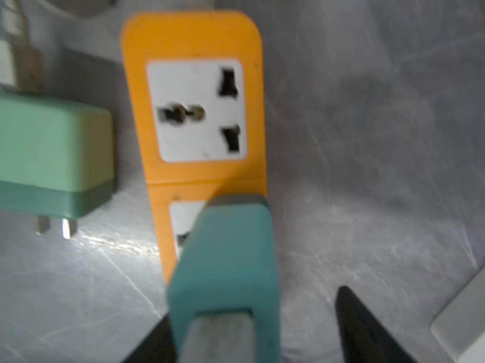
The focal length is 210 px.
What would the camera-frame (x right, y down, z forward) coordinates of the orange power strip be, in cm, if you shifted the origin to the gripper's fingertips? [-2.4, -9.7, -2.3]
In cm, how far is the loose green adapter from the fingertips along x, y and z, given camera axes x right, y down, z forward? Positive values mean it lies in that axis's positive direction from the fingertips. [-9.3, -6.4, -1.0]
